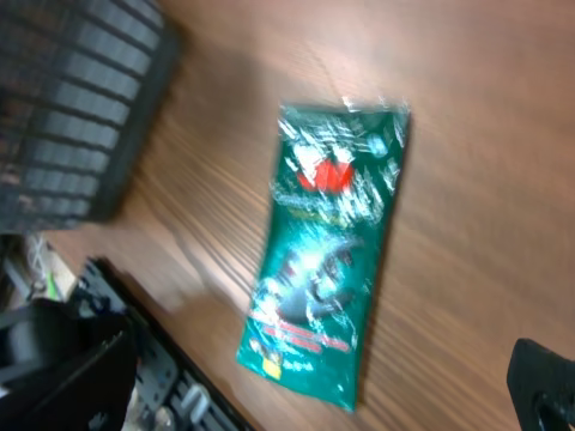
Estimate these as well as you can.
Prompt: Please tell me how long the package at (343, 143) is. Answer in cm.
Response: 29.5 cm

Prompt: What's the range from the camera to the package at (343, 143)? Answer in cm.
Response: 39.6 cm

